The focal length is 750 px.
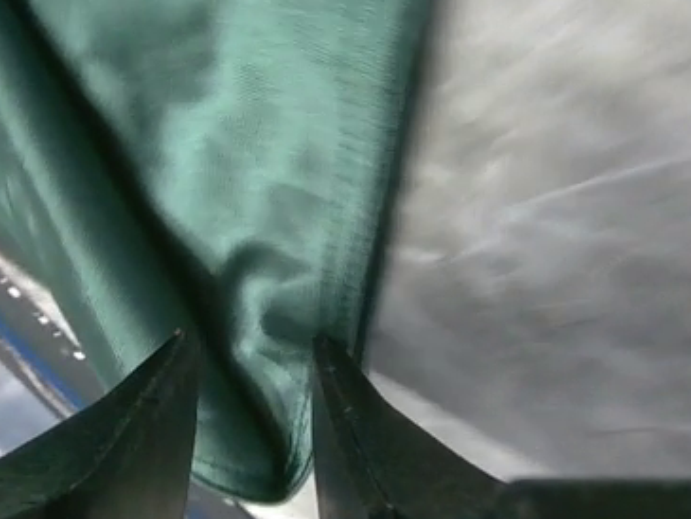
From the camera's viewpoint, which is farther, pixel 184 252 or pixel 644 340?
pixel 184 252

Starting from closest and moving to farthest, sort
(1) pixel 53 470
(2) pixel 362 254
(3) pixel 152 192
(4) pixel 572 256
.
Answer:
(1) pixel 53 470, (4) pixel 572 256, (2) pixel 362 254, (3) pixel 152 192

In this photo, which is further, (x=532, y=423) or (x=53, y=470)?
(x=532, y=423)

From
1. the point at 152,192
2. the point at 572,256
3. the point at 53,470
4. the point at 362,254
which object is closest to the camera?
the point at 53,470

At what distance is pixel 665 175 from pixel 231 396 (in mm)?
110

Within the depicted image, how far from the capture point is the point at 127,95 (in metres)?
0.139

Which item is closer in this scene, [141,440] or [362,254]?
[141,440]

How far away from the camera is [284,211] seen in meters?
0.128

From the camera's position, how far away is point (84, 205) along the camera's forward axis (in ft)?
0.510

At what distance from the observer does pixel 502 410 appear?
13.5 cm

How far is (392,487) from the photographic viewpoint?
7.6 cm

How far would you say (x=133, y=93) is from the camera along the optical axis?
138 mm

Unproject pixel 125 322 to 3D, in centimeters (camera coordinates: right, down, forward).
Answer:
(-4.8, 1.4, 16.0)

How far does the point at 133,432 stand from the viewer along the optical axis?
92mm

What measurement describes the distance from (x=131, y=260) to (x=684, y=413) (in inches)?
4.28

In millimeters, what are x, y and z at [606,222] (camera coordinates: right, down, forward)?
(32, -5, 96)

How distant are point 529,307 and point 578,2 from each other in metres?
0.048

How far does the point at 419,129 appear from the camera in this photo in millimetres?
105

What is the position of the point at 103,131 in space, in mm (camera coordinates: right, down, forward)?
(-50, -27, 151)

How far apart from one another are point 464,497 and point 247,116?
7.1 centimetres

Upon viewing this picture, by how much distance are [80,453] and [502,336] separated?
6.8 cm

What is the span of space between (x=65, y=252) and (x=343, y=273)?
73 millimetres

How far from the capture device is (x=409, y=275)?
127 mm
